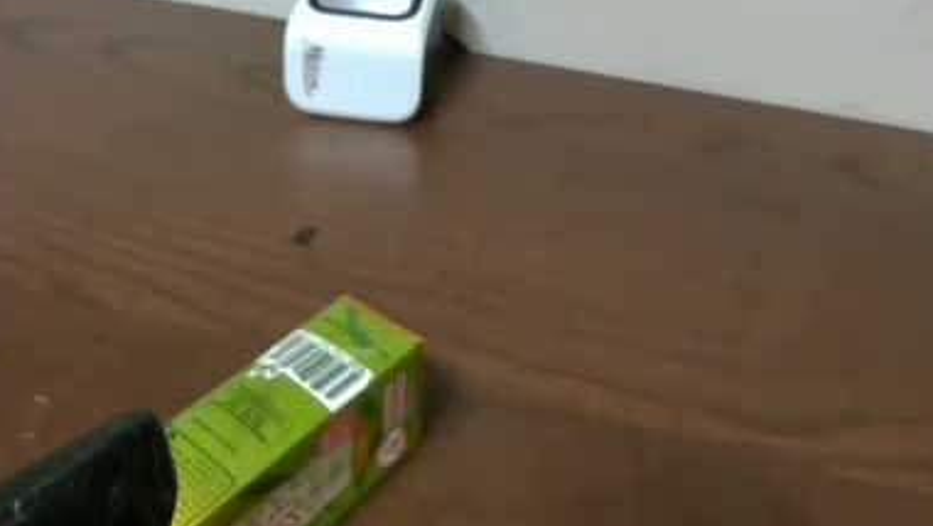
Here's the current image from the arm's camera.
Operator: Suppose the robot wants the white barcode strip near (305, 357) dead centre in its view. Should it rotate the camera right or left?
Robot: Left.
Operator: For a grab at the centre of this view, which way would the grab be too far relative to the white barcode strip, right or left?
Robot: Right.
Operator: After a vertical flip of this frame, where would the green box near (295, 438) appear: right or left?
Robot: Left.
